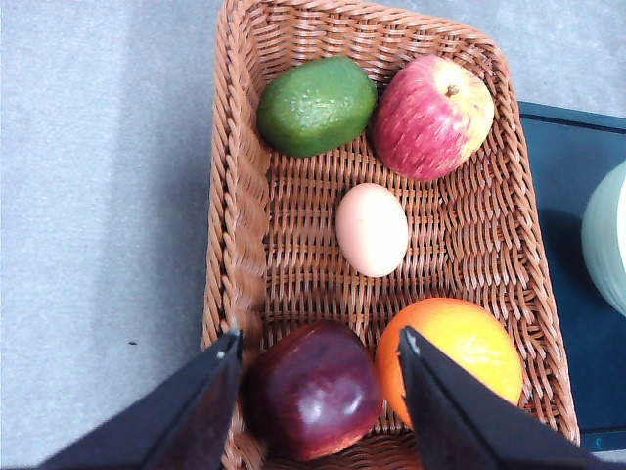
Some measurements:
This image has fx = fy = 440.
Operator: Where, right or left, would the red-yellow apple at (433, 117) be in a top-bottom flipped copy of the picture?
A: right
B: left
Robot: A: right
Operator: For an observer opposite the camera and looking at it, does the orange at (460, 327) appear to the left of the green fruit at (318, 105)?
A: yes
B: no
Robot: A: yes
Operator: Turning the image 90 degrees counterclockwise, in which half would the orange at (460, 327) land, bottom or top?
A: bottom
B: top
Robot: B: top
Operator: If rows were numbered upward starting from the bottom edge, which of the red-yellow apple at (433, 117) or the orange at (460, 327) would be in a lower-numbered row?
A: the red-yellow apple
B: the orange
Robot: B: the orange
